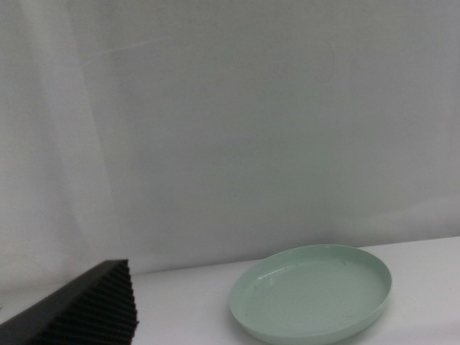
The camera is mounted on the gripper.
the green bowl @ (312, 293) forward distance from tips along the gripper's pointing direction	33.0 centimetres
